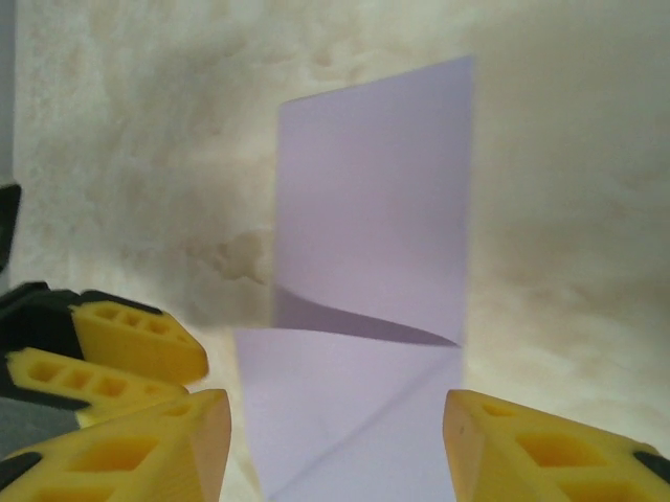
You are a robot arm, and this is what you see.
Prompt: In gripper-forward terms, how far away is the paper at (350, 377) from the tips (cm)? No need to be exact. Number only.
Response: 7

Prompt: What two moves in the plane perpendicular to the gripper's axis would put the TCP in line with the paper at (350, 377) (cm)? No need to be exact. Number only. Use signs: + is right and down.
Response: 1, 5

